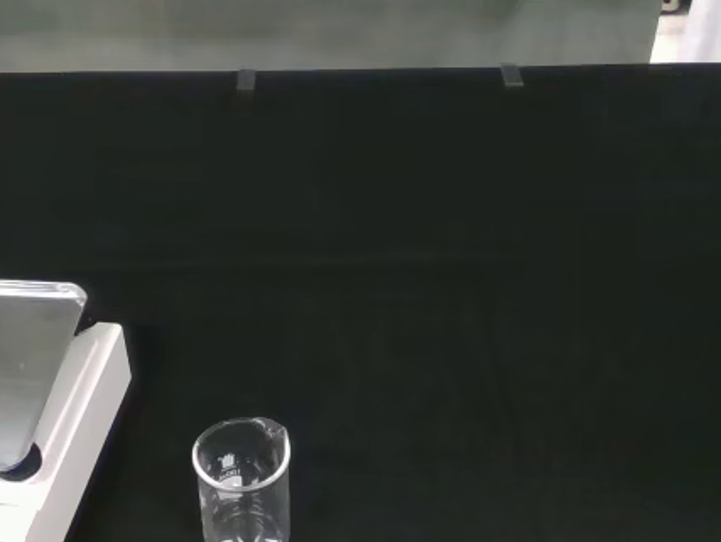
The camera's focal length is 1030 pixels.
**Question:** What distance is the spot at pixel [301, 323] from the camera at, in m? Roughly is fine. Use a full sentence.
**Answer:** Looking through the camera, the spot at pixel [301, 323] is about 0.75 m away.

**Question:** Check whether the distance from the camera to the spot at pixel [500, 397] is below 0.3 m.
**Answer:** No.

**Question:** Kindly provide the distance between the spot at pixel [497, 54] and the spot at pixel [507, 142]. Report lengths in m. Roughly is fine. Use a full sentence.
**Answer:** The vector from the spot at pixel [497, 54] to the spot at pixel [507, 142] has a length of 0.20 m.

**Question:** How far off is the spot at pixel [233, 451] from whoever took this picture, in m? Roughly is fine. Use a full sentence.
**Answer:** The spot at pixel [233, 451] lies at roughly 0.59 m from the camera.

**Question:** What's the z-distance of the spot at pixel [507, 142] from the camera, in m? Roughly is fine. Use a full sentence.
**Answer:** From the lens, the spot at pixel [507, 142] is about 0.96 m away.

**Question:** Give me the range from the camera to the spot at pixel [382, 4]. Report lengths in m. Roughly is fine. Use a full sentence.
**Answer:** From where the picture was taken, the spot at pixel [382, 4] is about 1.09 m away.

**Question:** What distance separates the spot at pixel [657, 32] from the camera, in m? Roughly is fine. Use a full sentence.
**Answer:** Seen from the camera, the spot at pixel [657, 32] lies at a depth of 1.20 m.

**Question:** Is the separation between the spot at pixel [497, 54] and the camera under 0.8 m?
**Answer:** No.

